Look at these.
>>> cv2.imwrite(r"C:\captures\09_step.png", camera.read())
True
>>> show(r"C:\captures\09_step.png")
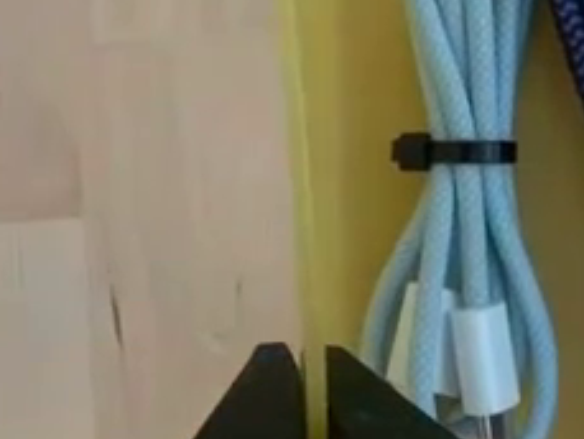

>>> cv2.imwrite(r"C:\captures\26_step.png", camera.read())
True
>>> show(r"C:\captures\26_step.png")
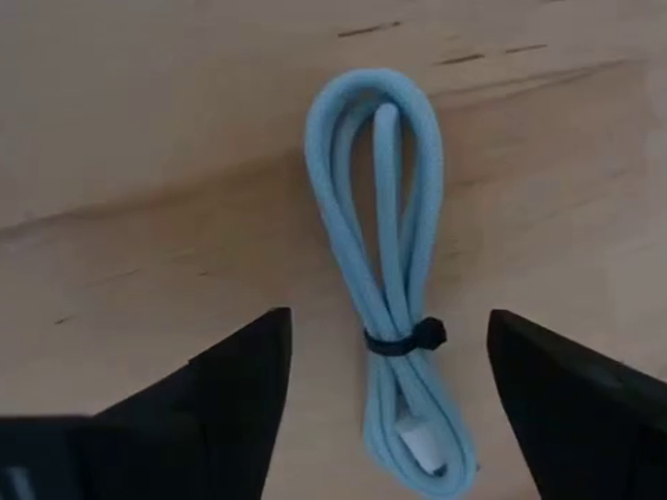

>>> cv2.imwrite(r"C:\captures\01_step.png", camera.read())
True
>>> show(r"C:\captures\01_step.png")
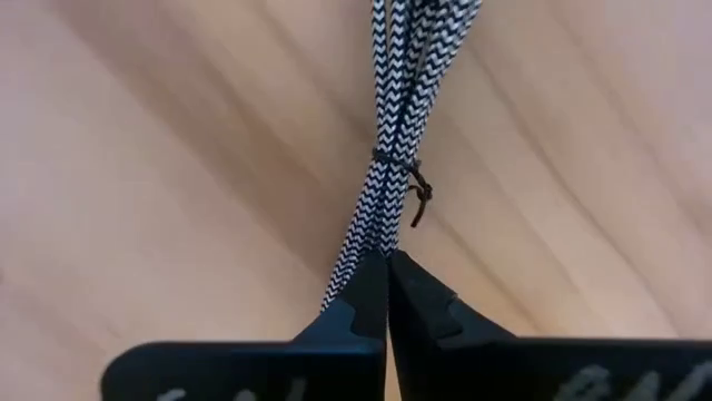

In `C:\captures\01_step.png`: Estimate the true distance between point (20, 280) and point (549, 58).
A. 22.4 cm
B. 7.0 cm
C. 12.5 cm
A
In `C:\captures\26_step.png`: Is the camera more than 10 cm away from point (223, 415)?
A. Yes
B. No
B
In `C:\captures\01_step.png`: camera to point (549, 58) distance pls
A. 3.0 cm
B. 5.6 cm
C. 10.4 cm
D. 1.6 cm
C
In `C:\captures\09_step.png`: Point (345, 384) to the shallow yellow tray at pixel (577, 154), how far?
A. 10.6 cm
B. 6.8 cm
B
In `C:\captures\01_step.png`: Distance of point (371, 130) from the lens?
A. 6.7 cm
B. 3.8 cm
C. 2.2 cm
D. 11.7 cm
D
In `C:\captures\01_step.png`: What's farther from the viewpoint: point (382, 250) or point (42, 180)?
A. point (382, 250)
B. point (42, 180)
B
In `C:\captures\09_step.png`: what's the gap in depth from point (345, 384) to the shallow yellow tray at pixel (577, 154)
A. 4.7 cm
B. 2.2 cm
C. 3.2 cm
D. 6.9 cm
A
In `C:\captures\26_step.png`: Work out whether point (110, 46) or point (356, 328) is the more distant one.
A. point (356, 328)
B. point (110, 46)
A
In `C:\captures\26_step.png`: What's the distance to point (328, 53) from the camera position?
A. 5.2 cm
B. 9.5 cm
B
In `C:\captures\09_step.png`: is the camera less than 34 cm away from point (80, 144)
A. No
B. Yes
B
